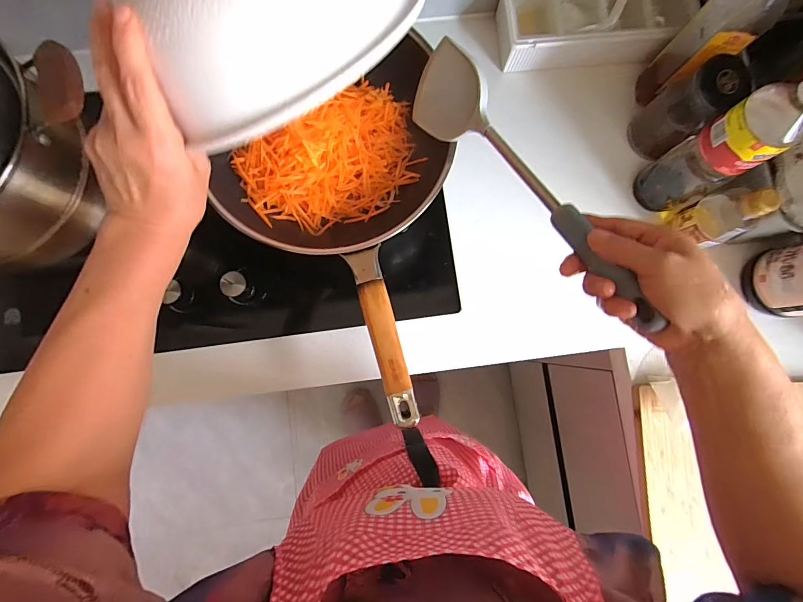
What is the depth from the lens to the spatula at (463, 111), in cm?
36.4
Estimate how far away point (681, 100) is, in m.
0.554
